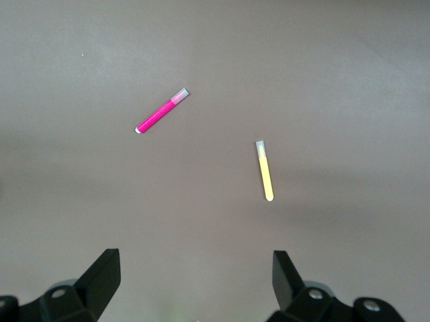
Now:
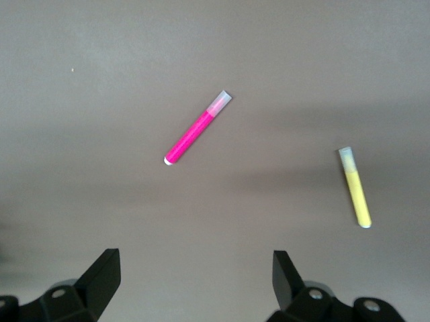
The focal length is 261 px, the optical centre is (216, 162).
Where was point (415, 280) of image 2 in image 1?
[301, 247]
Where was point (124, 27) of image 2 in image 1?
[125, 34]
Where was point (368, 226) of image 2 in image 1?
[271, 199]
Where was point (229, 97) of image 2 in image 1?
[187, 93]
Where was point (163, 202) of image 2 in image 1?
[129, 161]
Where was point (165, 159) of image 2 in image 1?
[136, 128]
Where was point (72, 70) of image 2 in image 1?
[82, 55]
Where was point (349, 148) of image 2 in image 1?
[262, 141]
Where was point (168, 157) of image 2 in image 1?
[138, 128]
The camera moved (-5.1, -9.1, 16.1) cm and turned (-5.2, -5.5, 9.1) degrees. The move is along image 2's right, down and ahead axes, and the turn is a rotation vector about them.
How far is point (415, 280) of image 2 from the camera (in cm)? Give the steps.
In image 1: (301, 247)
Lens distortion: small
Without the rotation = (301, 247) rotated by (5.2, 5.5, -9.1) degrees = (338, 208)
Disparity in x = 338 - 415 = -77 px
Pixels from centre = 338 - 216 = 122 px
Depth = (focal length × move right - pixels from centre × move ahead) / disparity = (261 × (-5.1) - 122 × 16.1) / (-77) = (-1331.1 - 1964.2) / (-77) = -3295.3 / (-77) = 42.8 cm
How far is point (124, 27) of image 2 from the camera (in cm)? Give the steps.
In image 1: (125, 34)
Lens distortion: small
Without the rotation = (125, 34) rotated by (5.2, 5.5, -9.1) degrees = (128, 23)
Disparity in x = 128 - 124 = 4 px, too small to triangulate
Estimated depth ≈ 33.9 cm
